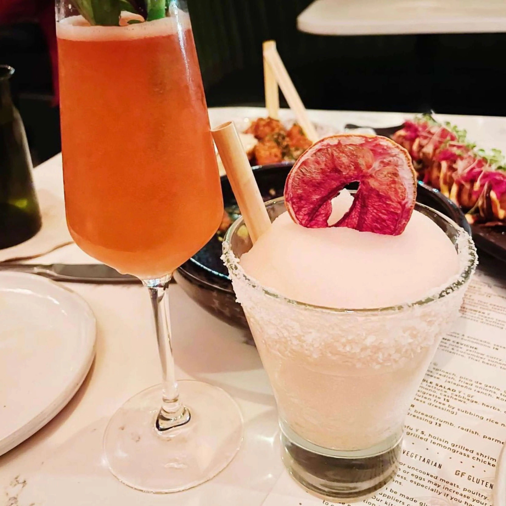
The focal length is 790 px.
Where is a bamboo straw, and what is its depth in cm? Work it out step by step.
Location: (242, 179)
Edges: (221, 124), (261, 234)
Size in pixels = √((261 - 221)² + (234 - 124)²) = 117 px
Real size ≈ 5.0 cm
Distance from the camera = focal length · real size / size in pixels = 790 · 5.0 / 117 = 33.8 cm
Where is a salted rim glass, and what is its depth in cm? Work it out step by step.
Location: (344, 369)
Edges: (331, 496), (417, 205)
Size in pixels = √((417 - 331)² + (496 - 205)²) = 303 px
Real size ≈ 12.1 cm
Distance from the camera = focal length · real size / size in pixels = 790 · 12.1 / 303 = 31.5 cm
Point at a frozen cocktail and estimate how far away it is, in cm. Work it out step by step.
Location: (347, 307)
Edges: (337, 497), (360, 135)
Size in pixels = √((360 - 337)² + (497 - 135)²) = 363 px
Real size ≈ 14.4 cm
Distance from the camera = focal length · real size / size in pixels = 790 · 14.4 / 363 = 31.3 cm
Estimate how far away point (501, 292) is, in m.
0.447
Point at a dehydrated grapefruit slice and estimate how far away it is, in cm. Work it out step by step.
Location: (345, 169)
Edges: (285, 183), (416, 185)
Size in pixels = √((416 - 285)² + (185 - 183)²) = 131 px
Real size ≈ 5.3 cm
Distance from the camera = focal length · real size / size in pixels = 790 · 5.3 / 131 = 32.0 cm
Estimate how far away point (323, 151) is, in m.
0.320
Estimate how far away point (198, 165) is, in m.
0.335
